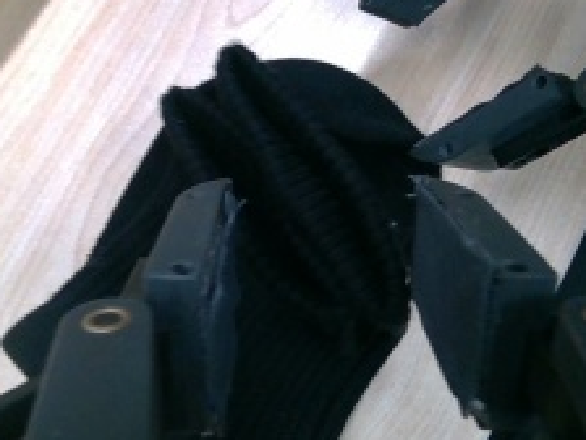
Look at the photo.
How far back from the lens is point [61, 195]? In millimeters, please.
183 millimeters, roughly.
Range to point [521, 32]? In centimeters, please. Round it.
Depth: 20 centimeters.
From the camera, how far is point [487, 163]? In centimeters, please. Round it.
It's 15 centimeters away.
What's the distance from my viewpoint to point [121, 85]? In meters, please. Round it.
Looks like 0.19 meters.
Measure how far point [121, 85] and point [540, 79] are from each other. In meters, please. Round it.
About 0.13 meters, straight-line.
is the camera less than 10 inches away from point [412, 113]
yep
